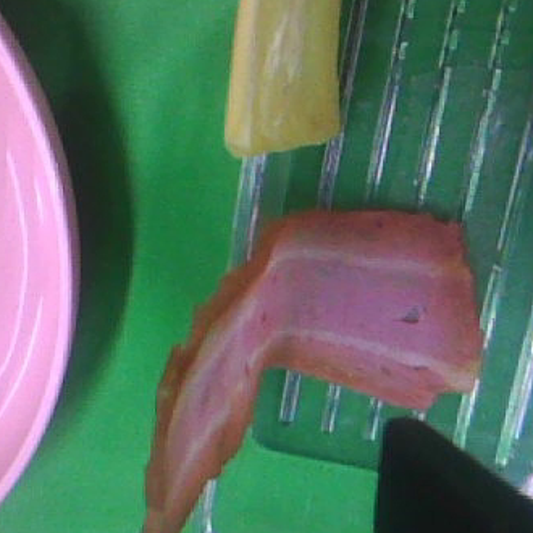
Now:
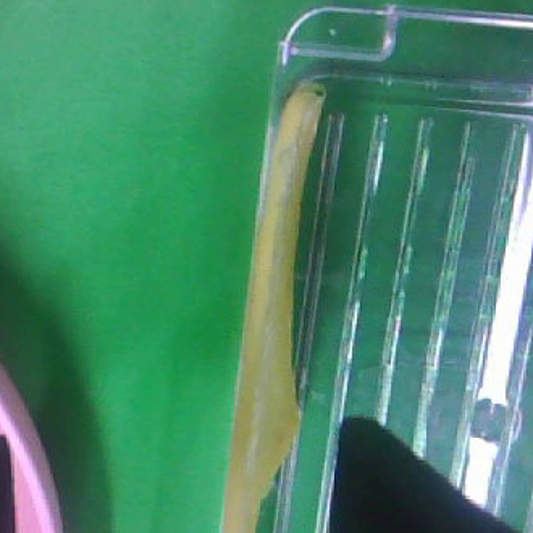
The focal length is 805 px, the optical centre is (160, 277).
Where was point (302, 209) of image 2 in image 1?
out of view
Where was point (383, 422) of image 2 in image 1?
[435, 137]
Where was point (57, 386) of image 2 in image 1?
[81, 96]
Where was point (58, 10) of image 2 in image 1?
out of view
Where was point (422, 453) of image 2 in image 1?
[477, 173]
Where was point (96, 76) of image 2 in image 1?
out of view
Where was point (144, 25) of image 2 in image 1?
out of view
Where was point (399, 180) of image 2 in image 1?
out of view
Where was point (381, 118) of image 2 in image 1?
out of view
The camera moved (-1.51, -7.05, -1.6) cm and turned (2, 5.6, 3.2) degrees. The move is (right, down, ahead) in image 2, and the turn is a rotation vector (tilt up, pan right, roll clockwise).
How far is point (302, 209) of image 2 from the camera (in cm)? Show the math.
In image 1: out of view, so can't triangulate
Depth: about 21.2 cm
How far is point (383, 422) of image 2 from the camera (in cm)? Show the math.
In image 1: (435, 137)
Lens distortion: small
Corrected for the turn = (435, 137) rotated by (-2, -5.6, -3.2) degrees = (341, 157)
Parallax in y = 157 - 422 = -265 px
Pixels from centre = 157 - 277 = -120 px
Depth = (focal length * move down - pixels from centre * move ahead) / parallax = (805 * (-7.05) - (-120) * (-1.6)) / (-265) = (-5675.25 - 192) / (-265) = -5867.25 / (-265) = 22.1 cm
